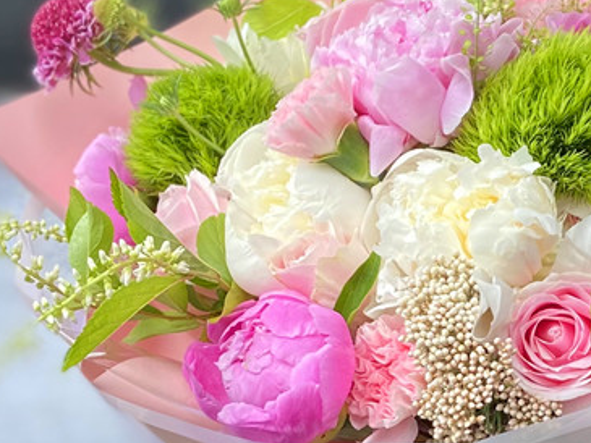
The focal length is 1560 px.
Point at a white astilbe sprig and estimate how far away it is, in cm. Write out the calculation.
Location: (88, 280)
Opposite edges: (2, 253), (193, 274)
Span in pixels = √((193 − 2)² + (274 − 253)²) = 192 px
Real span ≈ 9.0 cm
Distance from the camera = focal length × real span ÷ span in pixels = 1560 × 9.0 ÷ 192 = 73.1 cm
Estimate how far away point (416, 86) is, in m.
0.723
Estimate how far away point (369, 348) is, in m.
0.729
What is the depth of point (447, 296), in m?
0.707
